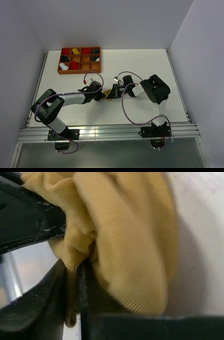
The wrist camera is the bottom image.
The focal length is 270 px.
Operator: Quick one: is the sock at (133, 227) leftward of the tool tip? Answer yes or no.
Robot: No.
Operator: Tell me the distance from the viewpoint to the sock at (133, 227). Round it.
Robot: 10 centimeters.
